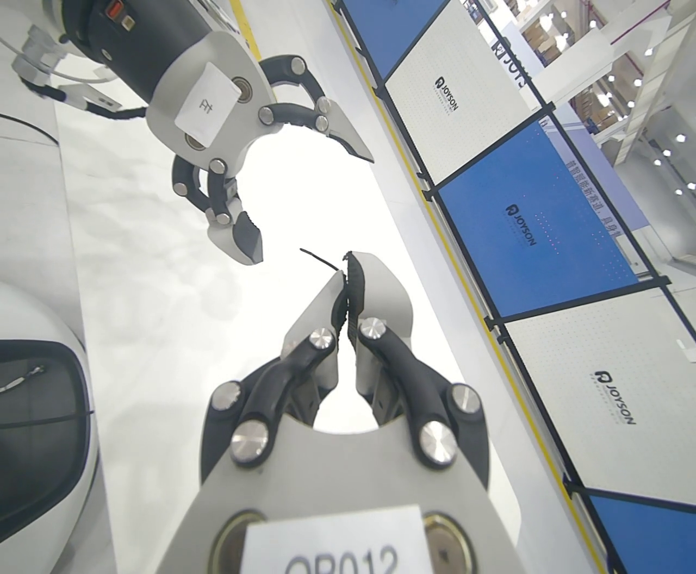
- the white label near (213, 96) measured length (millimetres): 38
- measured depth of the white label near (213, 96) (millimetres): 135
